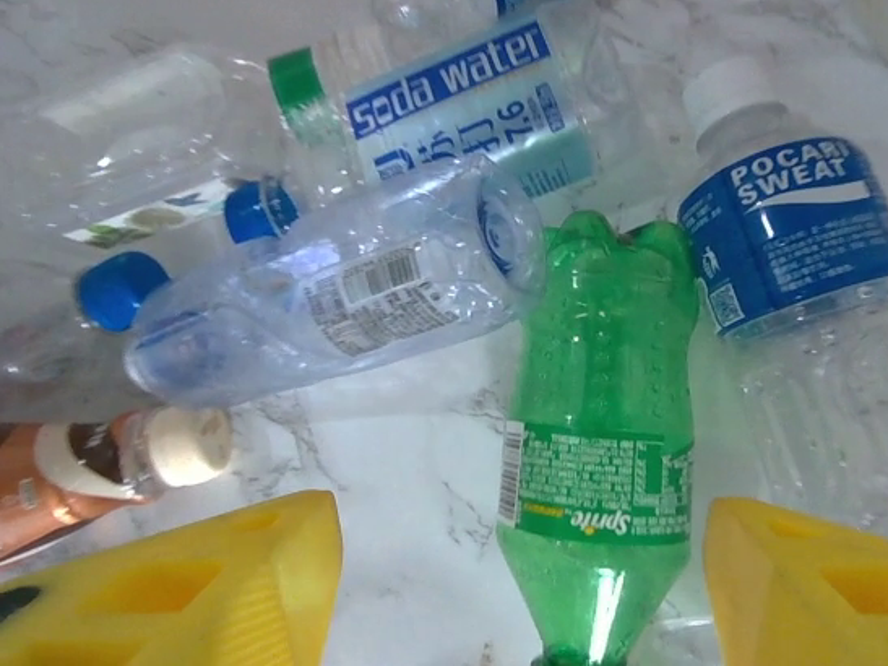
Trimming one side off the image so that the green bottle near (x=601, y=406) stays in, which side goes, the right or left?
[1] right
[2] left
[2] left

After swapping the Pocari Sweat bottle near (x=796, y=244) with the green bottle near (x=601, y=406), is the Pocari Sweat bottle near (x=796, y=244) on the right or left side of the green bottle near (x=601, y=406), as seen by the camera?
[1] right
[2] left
[2] left

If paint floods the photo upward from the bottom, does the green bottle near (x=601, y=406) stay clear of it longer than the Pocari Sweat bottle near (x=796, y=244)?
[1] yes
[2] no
[2] no

